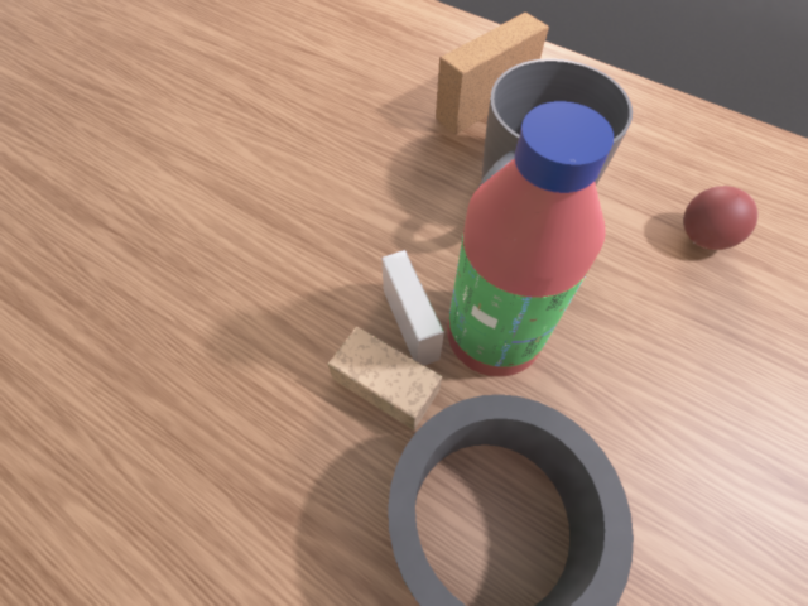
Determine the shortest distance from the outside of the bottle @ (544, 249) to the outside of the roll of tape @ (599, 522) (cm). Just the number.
3
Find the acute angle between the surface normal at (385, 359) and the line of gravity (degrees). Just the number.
0
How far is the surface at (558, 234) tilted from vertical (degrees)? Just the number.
27
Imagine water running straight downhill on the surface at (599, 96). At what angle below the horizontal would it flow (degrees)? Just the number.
88
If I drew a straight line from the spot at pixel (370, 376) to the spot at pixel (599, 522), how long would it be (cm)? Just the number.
12
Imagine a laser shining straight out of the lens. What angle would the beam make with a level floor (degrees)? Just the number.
60
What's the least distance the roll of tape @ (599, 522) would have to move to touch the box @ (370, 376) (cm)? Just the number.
1
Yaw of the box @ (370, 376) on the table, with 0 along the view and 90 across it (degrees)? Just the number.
58
